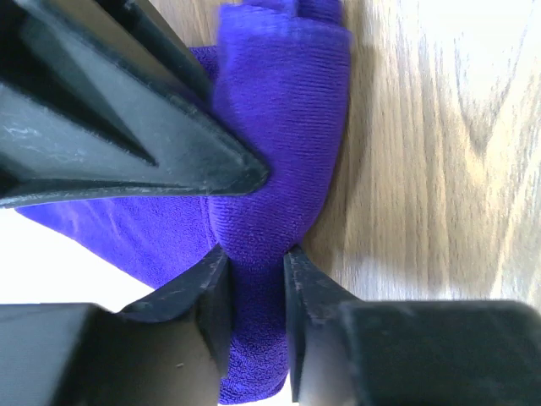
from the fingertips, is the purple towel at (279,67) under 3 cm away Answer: no
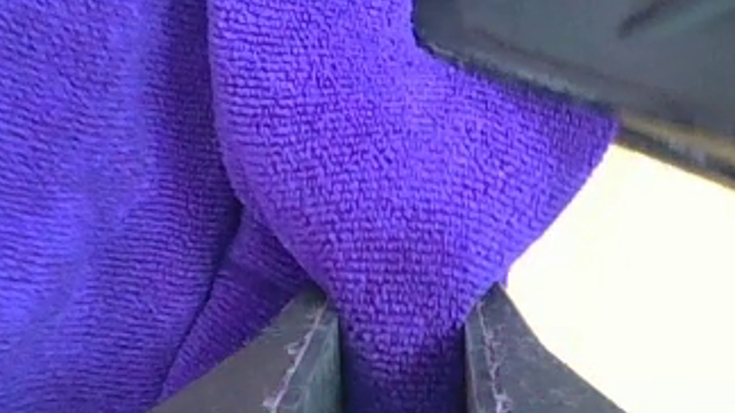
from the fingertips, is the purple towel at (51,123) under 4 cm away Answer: no
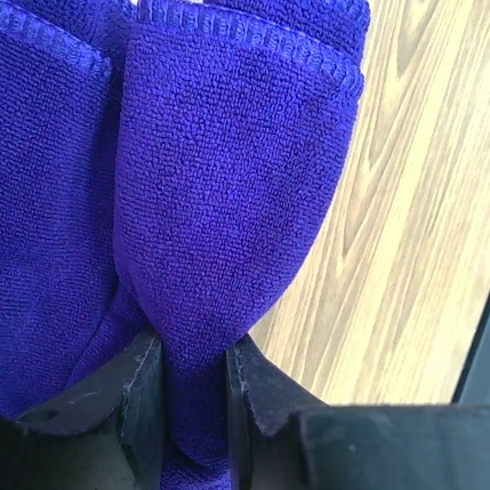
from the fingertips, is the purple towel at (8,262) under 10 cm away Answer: yes
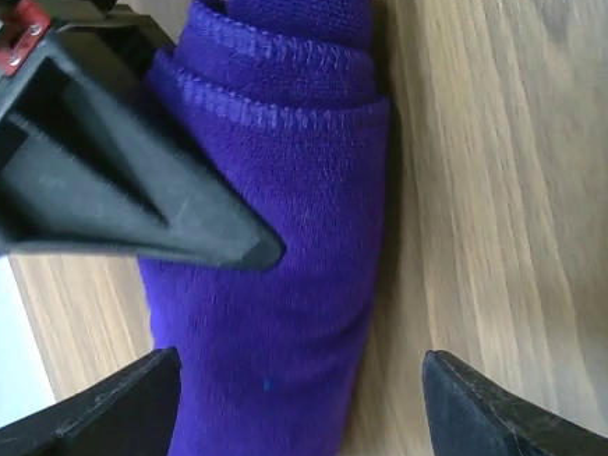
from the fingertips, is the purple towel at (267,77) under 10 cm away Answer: yes
